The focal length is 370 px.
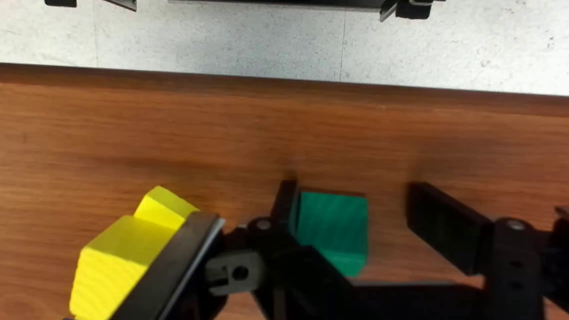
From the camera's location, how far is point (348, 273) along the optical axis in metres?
0.15

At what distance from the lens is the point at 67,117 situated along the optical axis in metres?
0.17

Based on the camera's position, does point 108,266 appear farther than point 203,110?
No

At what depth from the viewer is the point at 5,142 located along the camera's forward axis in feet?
0.58

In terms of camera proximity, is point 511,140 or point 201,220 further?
point 511,140

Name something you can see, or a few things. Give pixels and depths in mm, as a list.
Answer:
- small green block [332, 225]: 151 mm

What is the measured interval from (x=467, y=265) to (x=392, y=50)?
0.76m

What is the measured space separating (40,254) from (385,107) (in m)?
0.18

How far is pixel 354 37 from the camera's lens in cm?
81.7

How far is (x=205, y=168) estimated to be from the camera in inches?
6.56

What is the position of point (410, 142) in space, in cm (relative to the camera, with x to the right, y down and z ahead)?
(5.3, -0.8, 15.3)

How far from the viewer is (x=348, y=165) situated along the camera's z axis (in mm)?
159

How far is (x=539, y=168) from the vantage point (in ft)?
0.49

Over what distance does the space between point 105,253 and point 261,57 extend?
0.77 meters

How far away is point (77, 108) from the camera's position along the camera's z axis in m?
0.17

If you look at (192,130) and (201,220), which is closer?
(201,220)

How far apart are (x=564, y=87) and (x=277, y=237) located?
0.93 metres

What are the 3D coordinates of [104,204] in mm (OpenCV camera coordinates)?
(-85, 21, 177)
